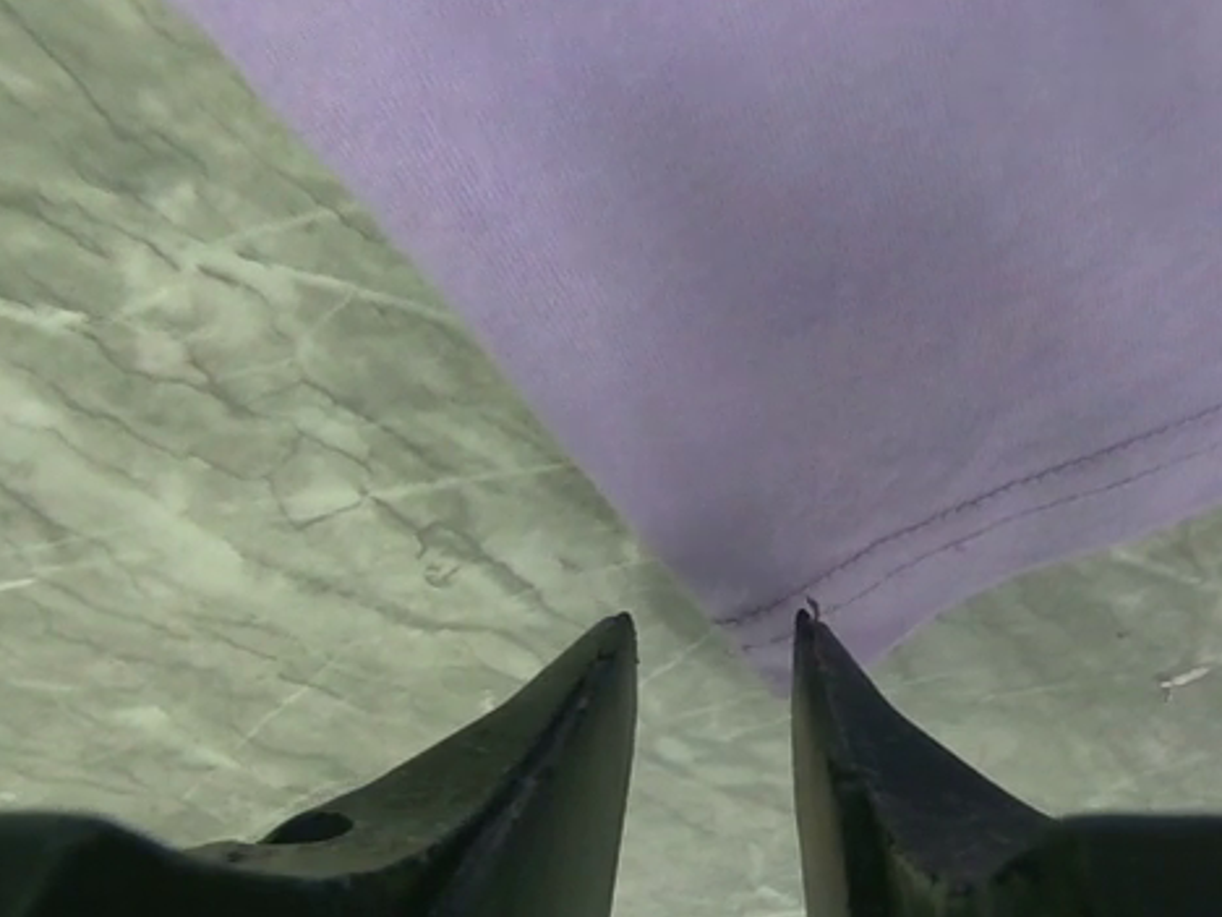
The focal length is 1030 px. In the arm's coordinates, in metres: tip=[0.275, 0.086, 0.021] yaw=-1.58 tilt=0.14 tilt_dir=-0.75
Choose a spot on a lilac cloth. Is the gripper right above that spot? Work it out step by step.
Lilac cloth: pixel (930, 244)
Where the gripper would land: (705, 582)
Error right in the picture ≈ 0.028 m
Error up in the picture ≈ 0.056 m
Picture right, in the arm's axes = (cos(yaw), sin(yaw)) = (cos(-1.58), sin(-1.58)) = (-0.009, -1.000)
Picture up, in the arm's axes = (-sin(yaw), cos(yaw)) = (1.000, -0.009)
Move = error right * picture right + error up * picture up = 0.028 * (-0.009, -1.000) + 0.056 * (1.000, -0.009) = (0.056, -0.029) m
Target = tip + move = (0.275, 0.086) + (0.056, -0.029) = (0.331, 0.057) m
Distance to move = sqrt(0.056^2 + (-0.029)^2) = 0.063 m
Lined up (within 0.02 m)? 0.063 >= 0.02, so no
